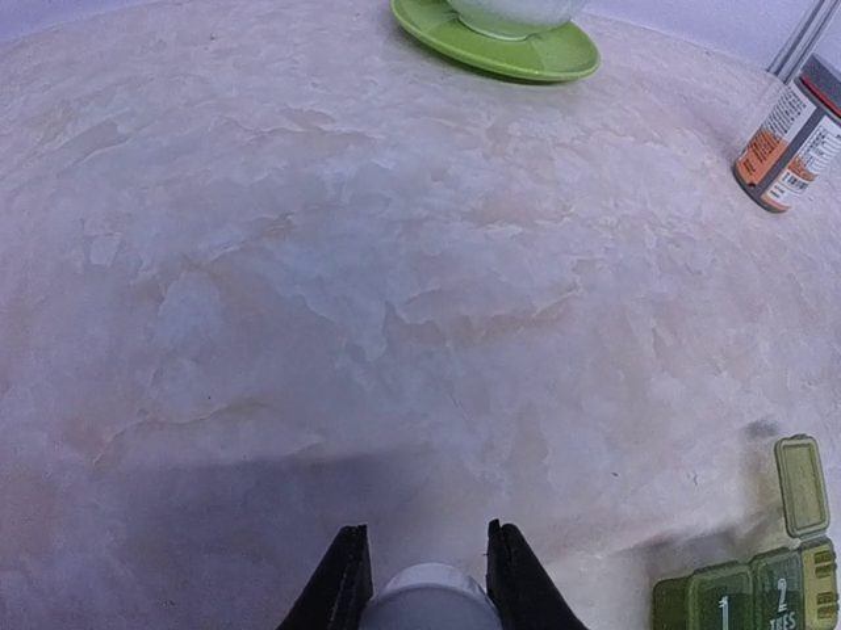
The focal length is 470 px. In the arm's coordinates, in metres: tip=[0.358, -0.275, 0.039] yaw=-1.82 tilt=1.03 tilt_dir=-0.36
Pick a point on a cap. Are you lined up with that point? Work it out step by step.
Cap: at (423, 600)
Spot straight below the gripper: (407, 553)
Error right in the picture ≈ -0.004 m
Error up in the picture ≈ -0.011 m
Picture right, in the arm's axes = (cos(yaw), sin(yaw)) = (cos(-1.82), sin(-1.82)) = (-0.247, -0.969)
Picture up, in the arm's axes = (-sin(yaw), cos(yaw)) = (0.969, -0.247)
Move = error right × picture right + error up × picture up = -0.004 × (-0.247, -0.969) + (-0.011) × (0.969, -0.247) = (-0.010, 0.007) m
Goal = tip + move = (0.358, -0.275) + (-0.010, 0.007) = (0.348, -0.268) m
Length of the move = √((-0.010)² + 0.007²) = 0.012 m
Lined up (within 0.02 m)? 0.012 < 0.02, so yes
